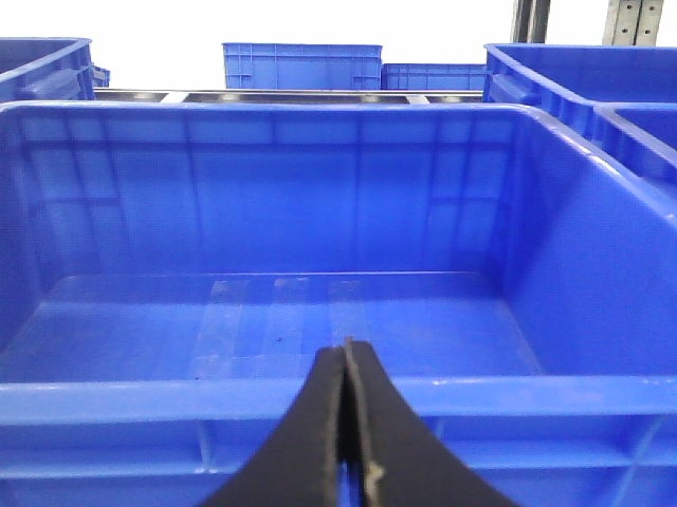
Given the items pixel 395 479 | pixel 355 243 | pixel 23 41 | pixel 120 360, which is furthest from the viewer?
pixel 23 41

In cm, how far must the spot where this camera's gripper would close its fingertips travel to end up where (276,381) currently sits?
4.8

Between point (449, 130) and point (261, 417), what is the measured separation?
31.2cm

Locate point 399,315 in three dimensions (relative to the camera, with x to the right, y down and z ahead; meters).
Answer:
(0.046, 0.059, 0.421)

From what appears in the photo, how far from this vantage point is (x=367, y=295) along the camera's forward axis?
1.455ft

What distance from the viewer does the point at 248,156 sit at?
41.2 cm

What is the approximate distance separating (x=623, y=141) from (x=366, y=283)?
0.23 m

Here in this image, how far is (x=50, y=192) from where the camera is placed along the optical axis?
42.3 centimetres

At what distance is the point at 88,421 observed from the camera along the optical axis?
0.15 metres

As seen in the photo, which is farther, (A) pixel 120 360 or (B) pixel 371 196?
(B) pixel 371 196

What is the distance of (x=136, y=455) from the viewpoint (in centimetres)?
16.6

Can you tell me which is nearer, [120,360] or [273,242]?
[120,360]

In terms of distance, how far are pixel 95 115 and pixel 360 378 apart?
1.230 ft

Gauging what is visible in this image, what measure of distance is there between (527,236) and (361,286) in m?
0.14

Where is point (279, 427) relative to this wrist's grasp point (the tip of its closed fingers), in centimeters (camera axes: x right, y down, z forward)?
(-1.1, -0.3, -3.6)

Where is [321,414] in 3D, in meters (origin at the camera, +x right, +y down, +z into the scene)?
(-0.004, 0.028, 0.084)

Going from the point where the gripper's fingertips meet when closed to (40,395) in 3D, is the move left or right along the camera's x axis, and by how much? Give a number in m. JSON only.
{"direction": "left", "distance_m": 0.088}

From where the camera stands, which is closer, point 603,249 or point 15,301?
point 603,249

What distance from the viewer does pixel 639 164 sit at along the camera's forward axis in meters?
0.34

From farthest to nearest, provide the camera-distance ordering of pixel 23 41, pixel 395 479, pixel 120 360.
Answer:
1. pixel 23 41
2. pixel 120 360
3. pixel 395 479

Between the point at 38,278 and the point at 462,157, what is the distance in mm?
358

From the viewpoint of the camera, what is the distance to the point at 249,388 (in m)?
0.16

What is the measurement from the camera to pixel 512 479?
7.24 inches

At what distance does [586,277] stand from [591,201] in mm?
46

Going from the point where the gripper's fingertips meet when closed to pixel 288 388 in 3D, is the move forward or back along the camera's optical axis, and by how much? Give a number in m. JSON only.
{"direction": "forward", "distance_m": 0.040}

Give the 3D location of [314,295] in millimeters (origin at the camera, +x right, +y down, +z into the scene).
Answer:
(-24, 45, 443)

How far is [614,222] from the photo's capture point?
28.9cm
